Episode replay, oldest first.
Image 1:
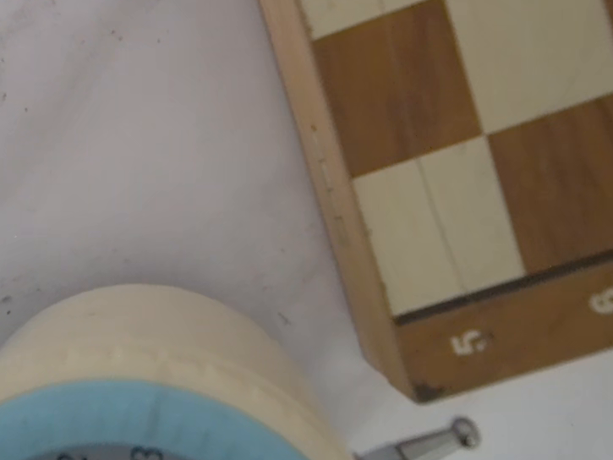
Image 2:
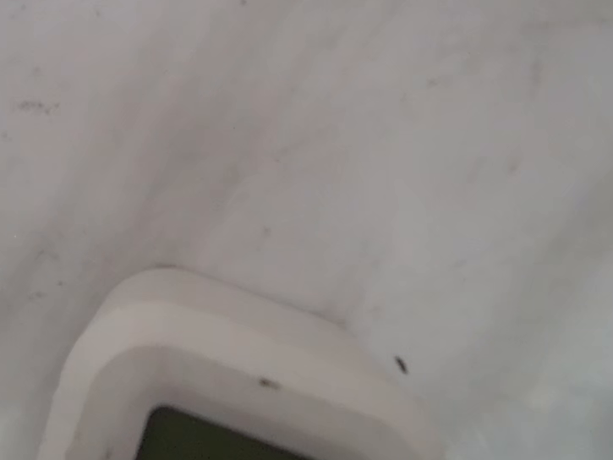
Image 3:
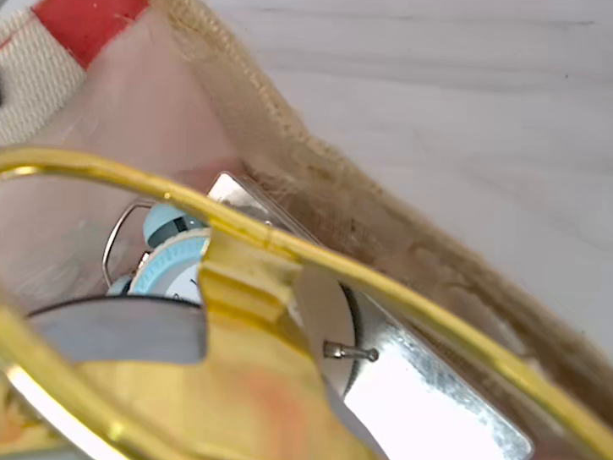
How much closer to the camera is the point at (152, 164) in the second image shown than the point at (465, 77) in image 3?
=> 29.6 cm
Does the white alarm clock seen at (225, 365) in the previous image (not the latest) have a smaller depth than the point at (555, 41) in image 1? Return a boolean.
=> true
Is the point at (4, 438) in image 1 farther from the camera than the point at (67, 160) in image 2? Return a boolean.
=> false
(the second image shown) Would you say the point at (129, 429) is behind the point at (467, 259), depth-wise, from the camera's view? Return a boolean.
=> false
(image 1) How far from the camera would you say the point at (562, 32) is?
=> about 12.8 cm
